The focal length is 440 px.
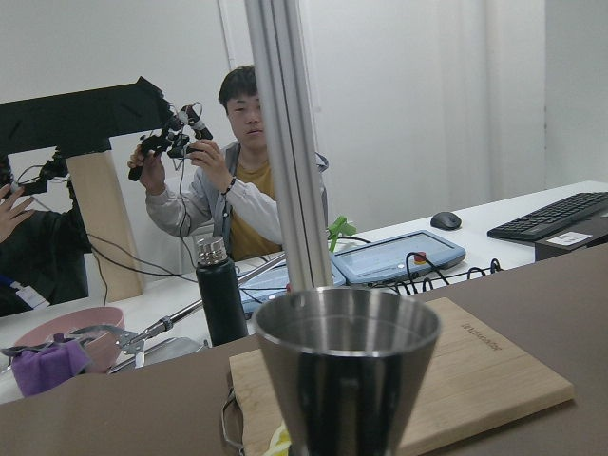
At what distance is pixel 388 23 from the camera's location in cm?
247.8

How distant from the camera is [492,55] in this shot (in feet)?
7.48

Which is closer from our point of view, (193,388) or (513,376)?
(513,376)

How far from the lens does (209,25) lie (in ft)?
7.49

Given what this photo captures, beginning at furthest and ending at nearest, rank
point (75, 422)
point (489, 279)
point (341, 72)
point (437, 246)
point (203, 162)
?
point (341, 72), point (203, 162), point (437, 246), point (489, 279), point (75, 422)

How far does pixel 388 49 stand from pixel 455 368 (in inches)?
92.86

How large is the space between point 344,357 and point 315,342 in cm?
4.7

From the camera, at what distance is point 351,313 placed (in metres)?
0.18

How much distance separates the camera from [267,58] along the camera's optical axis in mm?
566

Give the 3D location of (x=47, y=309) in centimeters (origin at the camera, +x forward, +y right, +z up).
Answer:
(122.9, -71.5, -22.0)

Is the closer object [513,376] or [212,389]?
[513,376]

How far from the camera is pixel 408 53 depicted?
254.3cm

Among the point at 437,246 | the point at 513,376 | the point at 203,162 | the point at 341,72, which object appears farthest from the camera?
the point at 341,72

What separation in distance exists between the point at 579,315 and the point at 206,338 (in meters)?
0.65

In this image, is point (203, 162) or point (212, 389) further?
point (203, 162)

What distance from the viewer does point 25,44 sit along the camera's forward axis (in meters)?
2.11

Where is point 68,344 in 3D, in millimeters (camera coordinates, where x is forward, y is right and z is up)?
(740, -395, -191)

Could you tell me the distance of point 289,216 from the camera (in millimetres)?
617

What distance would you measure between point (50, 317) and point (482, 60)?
2293 millimetres

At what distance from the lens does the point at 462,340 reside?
543mm

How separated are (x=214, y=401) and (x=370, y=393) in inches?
17.86

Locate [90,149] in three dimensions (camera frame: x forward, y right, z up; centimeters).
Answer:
(110.2, -53.3, 20.2)

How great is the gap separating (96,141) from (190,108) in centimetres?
25.4
